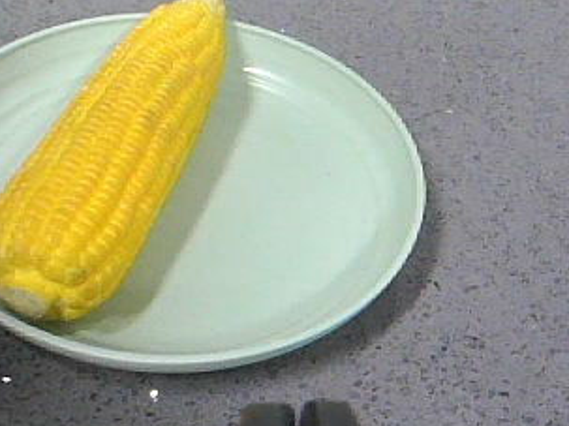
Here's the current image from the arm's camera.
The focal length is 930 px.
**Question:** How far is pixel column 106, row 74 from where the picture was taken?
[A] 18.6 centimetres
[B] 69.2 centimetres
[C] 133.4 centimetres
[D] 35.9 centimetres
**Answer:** D

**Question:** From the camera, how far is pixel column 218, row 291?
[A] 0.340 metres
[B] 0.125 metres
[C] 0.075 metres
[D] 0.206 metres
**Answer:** A

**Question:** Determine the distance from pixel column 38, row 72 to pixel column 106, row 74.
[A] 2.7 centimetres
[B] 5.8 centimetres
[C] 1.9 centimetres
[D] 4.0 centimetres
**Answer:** B

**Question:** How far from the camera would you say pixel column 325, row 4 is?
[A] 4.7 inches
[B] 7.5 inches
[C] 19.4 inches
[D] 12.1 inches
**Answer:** C

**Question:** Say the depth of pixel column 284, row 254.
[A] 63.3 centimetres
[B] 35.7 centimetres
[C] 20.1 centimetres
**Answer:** B

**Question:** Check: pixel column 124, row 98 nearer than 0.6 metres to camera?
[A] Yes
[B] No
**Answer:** A

